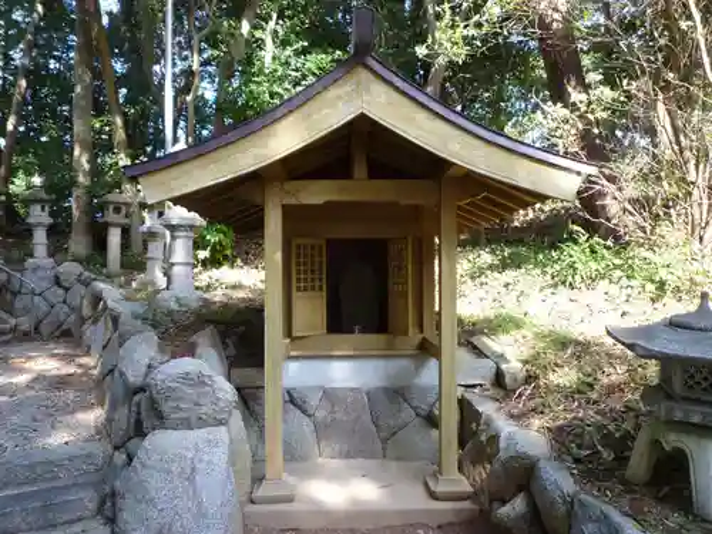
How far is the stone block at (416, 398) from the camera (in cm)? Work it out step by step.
Opposite edges: (399, 391), (438, 391)
True size ≈ 33.5 cm
Size in pixels = 438 - 399 = 39 px
Focal length ≈ 530 px
Depth = focal length · true size / size in pixels = 530 · 33.5 / 39 = 455.3 cm
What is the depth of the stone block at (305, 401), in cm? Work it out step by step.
Opposite edges: (286, 393), (323, 393)
True size ≈ 30.6 cm
Size in pixels = 323 - 286 = 37 px
Depth = focal length · true size / size in pixels = 530 · 30.6 / 37 = 438.3 cm
